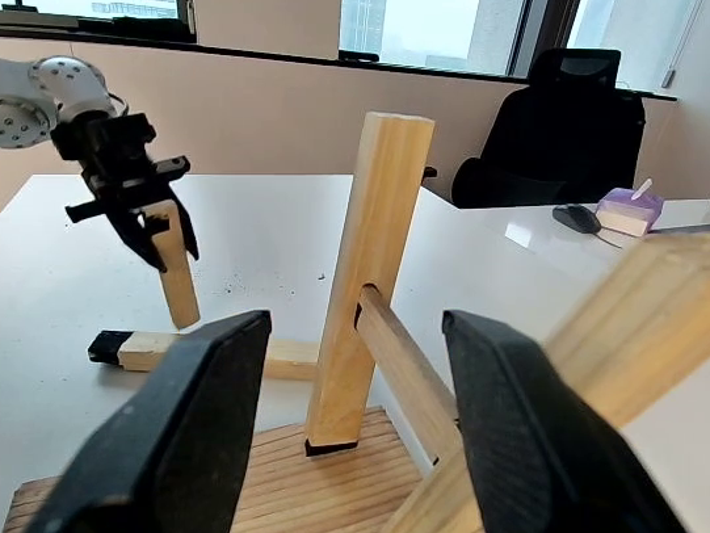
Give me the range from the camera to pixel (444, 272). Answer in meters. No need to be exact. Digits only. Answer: 0.57
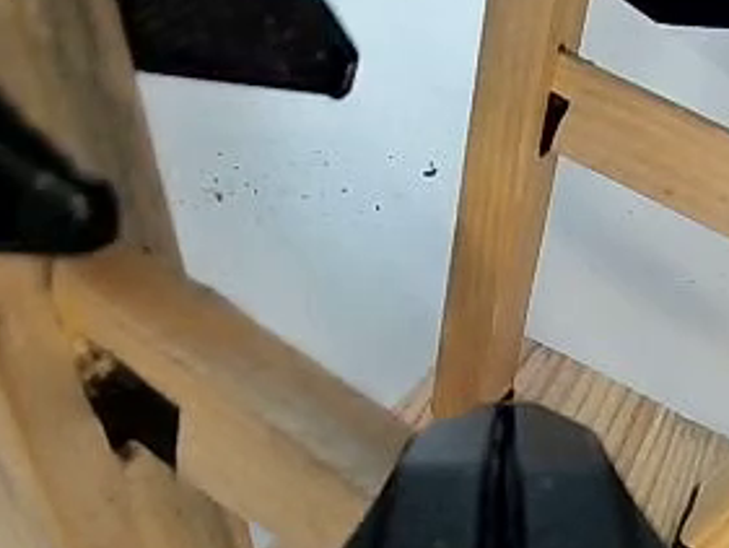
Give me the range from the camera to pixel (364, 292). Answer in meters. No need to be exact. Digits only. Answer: 0.35
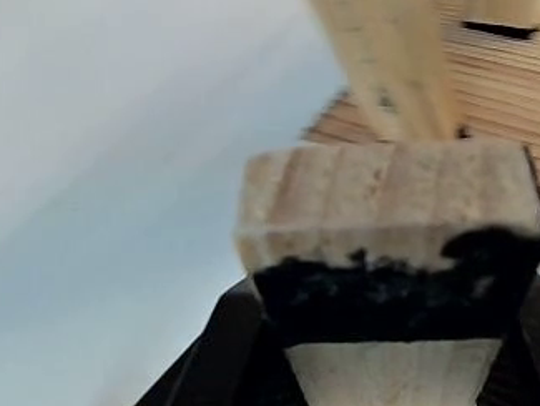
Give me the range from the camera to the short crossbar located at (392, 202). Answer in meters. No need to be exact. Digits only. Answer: 0.05
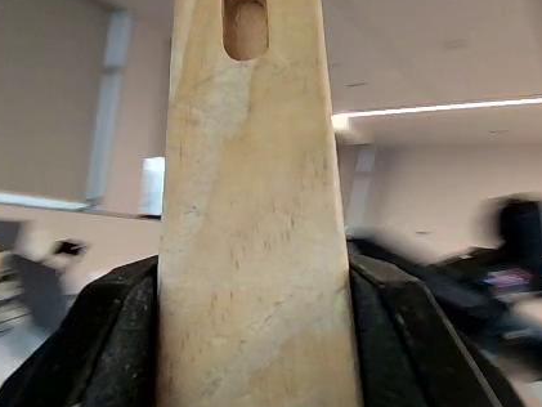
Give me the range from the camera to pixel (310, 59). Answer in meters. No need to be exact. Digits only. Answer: 0.10
